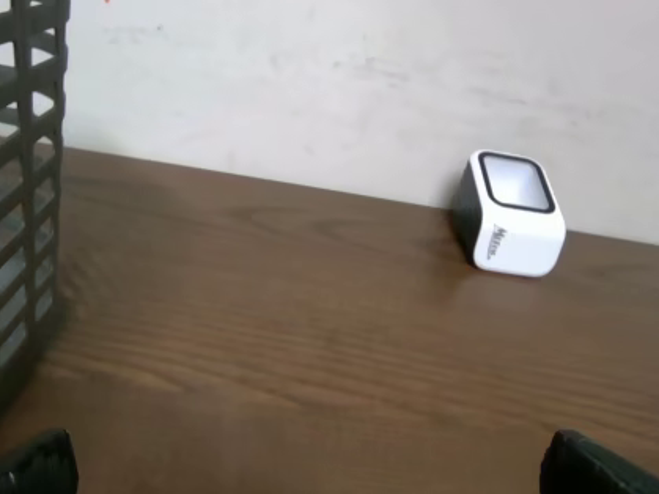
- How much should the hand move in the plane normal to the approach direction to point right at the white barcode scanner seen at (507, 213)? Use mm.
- The in-plane displacement from the gripper axis to the white barcode scanner seen at (507, 213) amounts to 189 mm right and 84 mm down.
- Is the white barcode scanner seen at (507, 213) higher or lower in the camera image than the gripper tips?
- The white barcode scanner seen at (507, 213) is higher in the camera image.
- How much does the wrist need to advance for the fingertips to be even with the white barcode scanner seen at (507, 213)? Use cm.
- The white barcode scanner seen at (507, 213) is 38.5 cm ahead.
